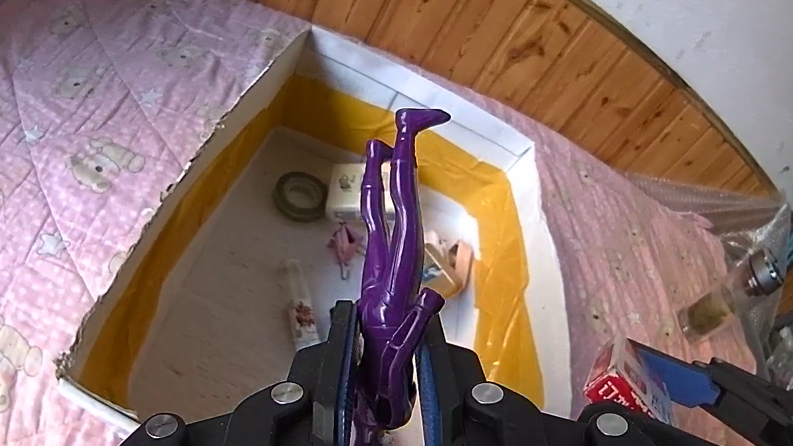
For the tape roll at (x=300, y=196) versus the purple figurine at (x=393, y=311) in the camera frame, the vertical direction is up.
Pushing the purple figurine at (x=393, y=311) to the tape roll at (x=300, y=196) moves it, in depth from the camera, farther
